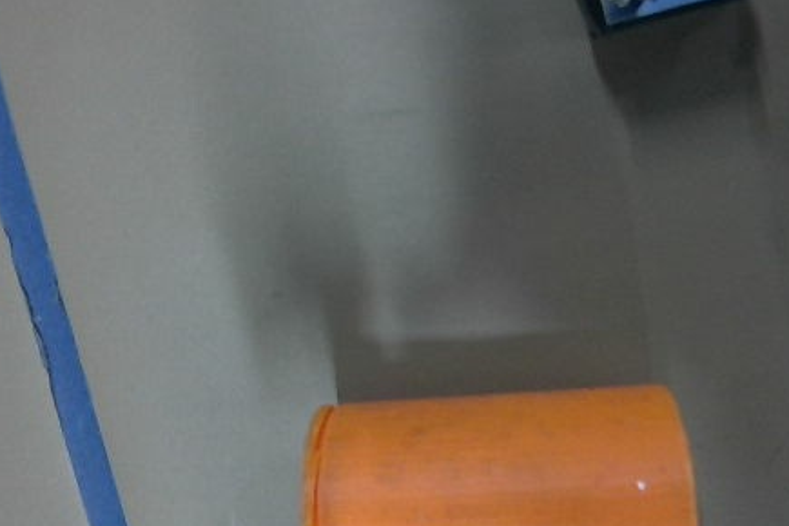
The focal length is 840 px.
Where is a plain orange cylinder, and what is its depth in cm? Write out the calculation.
Pixel: (503, 521)
Opposite edges: (303, 508), (695, 490)
Span in the image = √((695 − 303)² + (508 − 490)²) = 392 px
True span ≈ 7.9 cm
Depth = focal length × true span ÷ span in the image = 840 × 7.9 ÷ 392 = 16.9 cm
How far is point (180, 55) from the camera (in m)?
0.200
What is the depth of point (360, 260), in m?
0.206
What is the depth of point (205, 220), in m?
0.206
